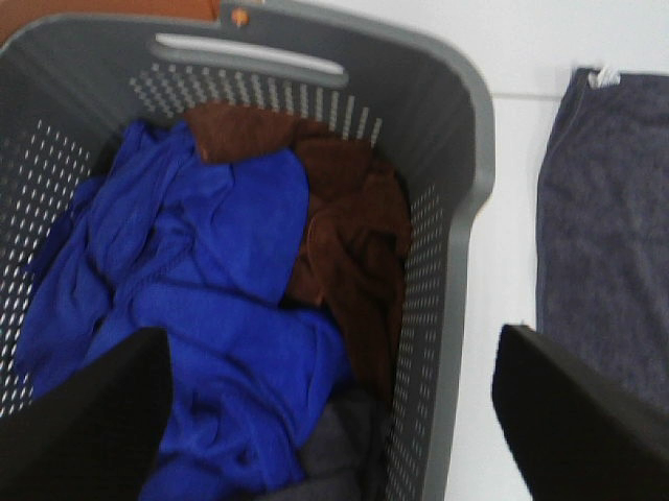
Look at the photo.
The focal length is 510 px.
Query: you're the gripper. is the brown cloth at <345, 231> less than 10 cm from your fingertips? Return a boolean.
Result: false
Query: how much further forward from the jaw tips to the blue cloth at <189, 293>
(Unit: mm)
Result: 194 mm
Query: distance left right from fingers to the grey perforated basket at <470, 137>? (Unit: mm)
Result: right 69 mm
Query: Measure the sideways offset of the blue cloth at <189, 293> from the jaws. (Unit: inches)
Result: left 3.5 in
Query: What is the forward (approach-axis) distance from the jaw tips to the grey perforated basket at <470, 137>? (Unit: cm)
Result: 14.5 cm
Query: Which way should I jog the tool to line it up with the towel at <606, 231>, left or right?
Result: right
